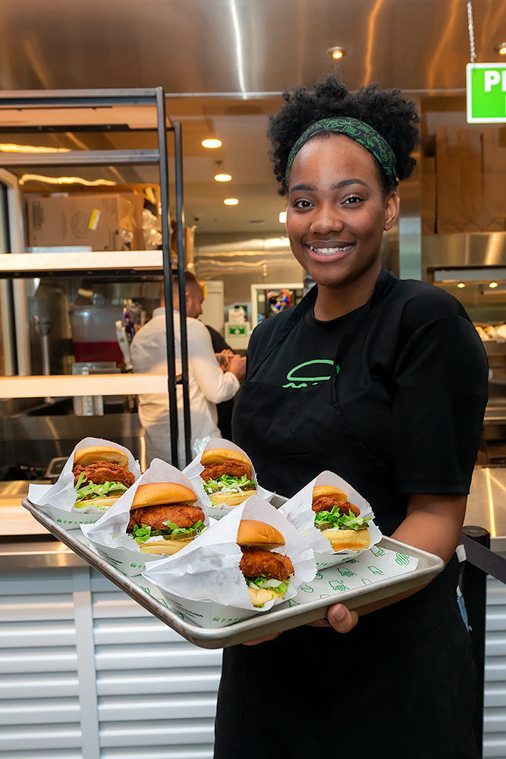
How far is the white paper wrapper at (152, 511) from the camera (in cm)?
127.3
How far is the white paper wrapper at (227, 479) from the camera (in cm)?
159.1
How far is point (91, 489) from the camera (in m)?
1.514
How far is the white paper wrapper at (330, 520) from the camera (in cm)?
117.5
